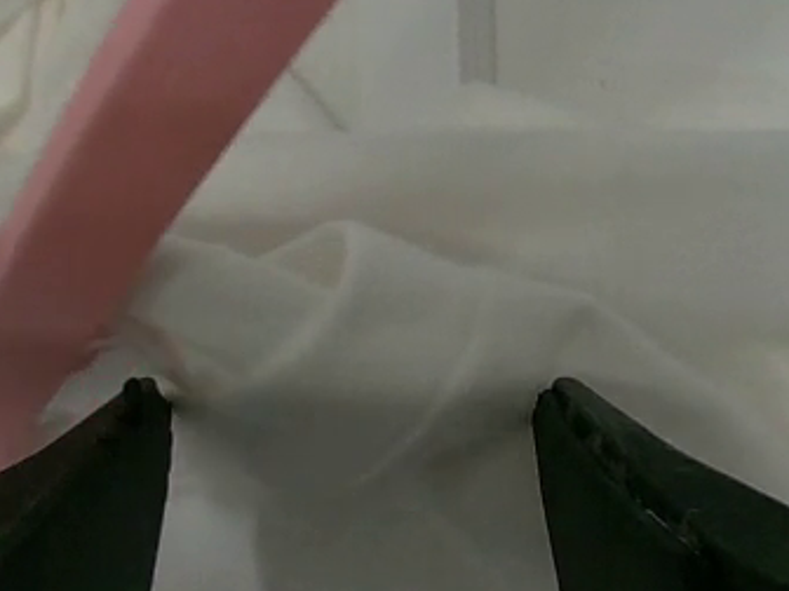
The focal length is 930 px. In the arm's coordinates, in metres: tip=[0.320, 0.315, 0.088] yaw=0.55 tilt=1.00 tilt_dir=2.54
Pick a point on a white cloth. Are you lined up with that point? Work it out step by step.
White cloth: pixel (376, 367)
Going straight down, the gripper lands at: (351, 399)
Error right in the image ≈ 0.006 m
Error up in the image ≈ 0.006 m
Image right, in the arm's axes = (cos(yaw), sin(yaw)) = (cos(0.55), sin(0.55)) = (0.853, 0.523)
Image up, in the arm's axes = (-sin(yaw), cos(yaw)) = (-0.523, 0.853)
Move = error right × image right + error up × image up = 0.006 × (0.853, 0.523) + 0.006 × (-0.523, 0.853) = (0.002, 0.008) m
Target = tip + move = (0.320, 0.315) + (0.002, 0.008) = (0.322, 0.323) m
Distance to move = √(0.002² + 0.008²) = 0.008 m
Lined up (within 0.02 m)? 0.008 < 0.02, so yes
